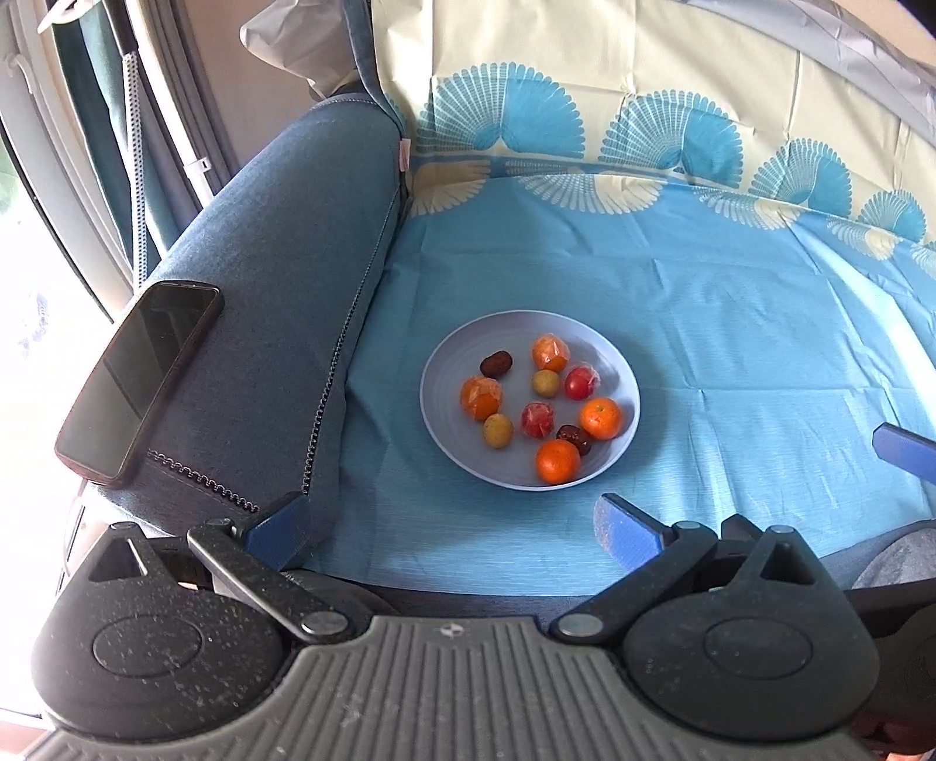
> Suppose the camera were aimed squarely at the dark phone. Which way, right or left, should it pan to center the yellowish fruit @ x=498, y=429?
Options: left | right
right
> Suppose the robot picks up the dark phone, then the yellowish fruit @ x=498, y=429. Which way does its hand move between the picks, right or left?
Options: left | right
right
